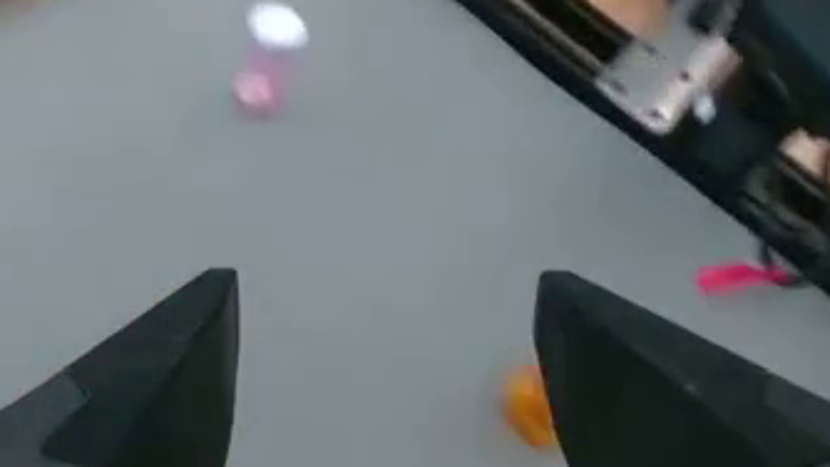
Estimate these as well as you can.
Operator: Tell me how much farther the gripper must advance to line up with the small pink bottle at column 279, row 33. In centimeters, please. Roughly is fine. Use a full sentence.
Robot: Depth-wise, along the approach, the small pink bottle at column 279, row 33 lies in front of the fingers by 32 centimetres.
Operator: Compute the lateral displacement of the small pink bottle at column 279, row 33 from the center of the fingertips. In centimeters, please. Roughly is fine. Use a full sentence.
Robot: To line the gripper up with the small pink bottle at column 279, row 33, it needs to move 3 centimetres left.
